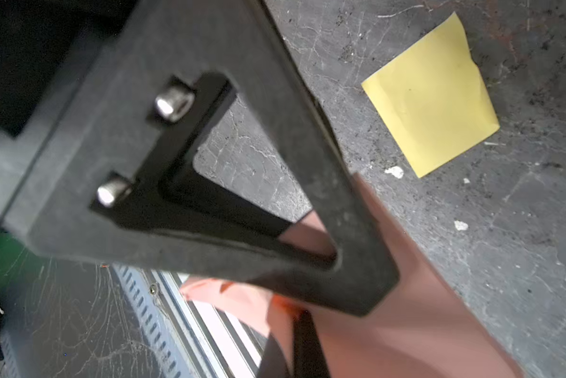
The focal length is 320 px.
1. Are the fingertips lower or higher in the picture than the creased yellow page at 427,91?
lower
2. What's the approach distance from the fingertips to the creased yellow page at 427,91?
152 mm
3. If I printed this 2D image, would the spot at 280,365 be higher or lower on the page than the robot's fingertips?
lower
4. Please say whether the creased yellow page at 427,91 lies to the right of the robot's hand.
yes
